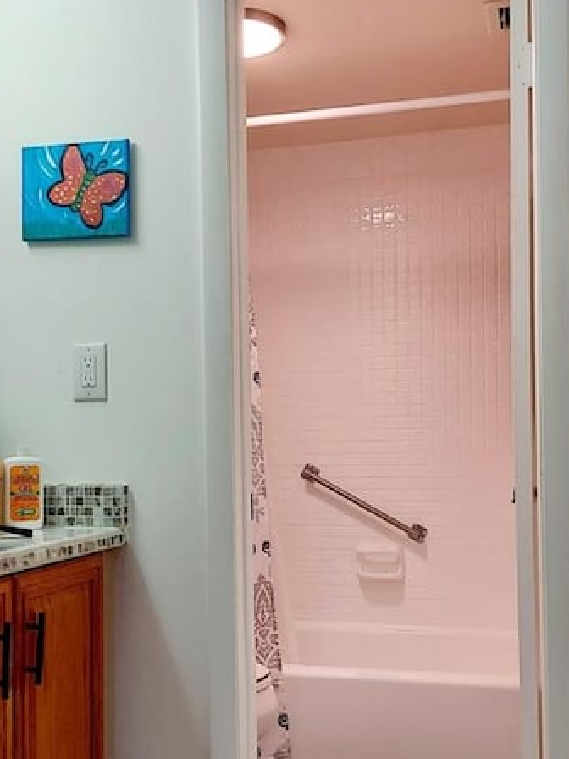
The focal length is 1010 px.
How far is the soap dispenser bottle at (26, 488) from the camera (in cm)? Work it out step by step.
Edge pixels: (23, 455), (24, 529)
Real span: about 14.9 cm
Span in the image = sqrt((24 - 23)^2 + (529 - 455)^2) = 74 px
Distance from the camera = focal length * real span / span in the image = 1010 * 14.9 / 74 = 203.4 cm
